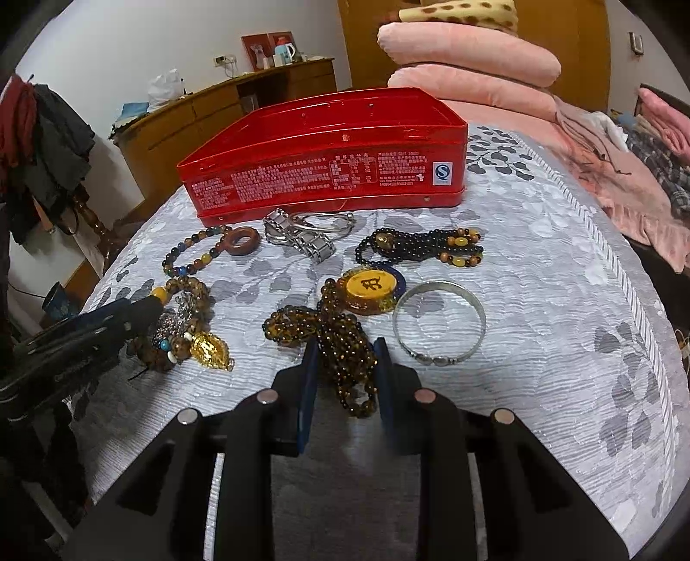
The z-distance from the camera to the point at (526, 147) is 28 cm.
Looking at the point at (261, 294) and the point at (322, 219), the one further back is the point at (322, 219).
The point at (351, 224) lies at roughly 19 cm from the camera.
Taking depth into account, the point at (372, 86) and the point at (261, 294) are 409 cm apart.
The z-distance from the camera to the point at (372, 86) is 306 cm.
